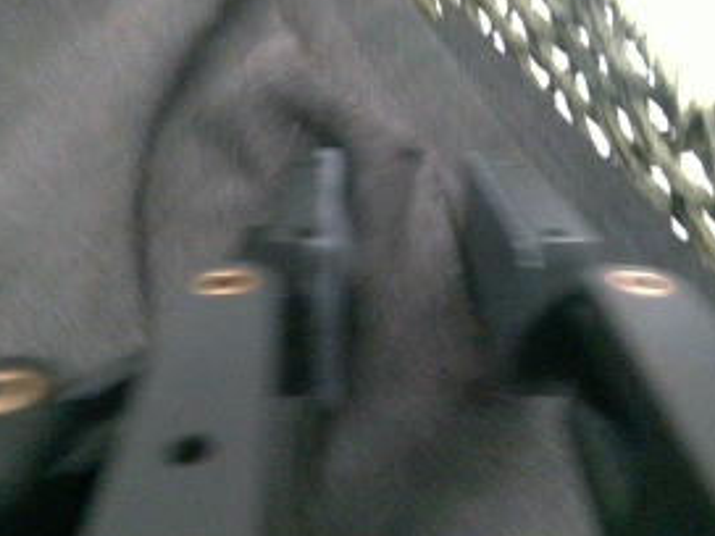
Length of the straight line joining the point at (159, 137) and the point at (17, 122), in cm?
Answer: 2.9 centimeters
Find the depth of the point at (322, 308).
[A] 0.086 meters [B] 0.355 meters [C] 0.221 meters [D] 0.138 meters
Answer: [A]
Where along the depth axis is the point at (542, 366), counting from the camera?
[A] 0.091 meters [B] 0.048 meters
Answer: [A]
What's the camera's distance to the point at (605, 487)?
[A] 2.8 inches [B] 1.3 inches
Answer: [A]
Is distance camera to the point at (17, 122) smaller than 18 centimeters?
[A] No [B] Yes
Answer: [B]
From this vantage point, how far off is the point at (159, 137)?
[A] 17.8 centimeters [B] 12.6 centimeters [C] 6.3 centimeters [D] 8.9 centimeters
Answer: [B]
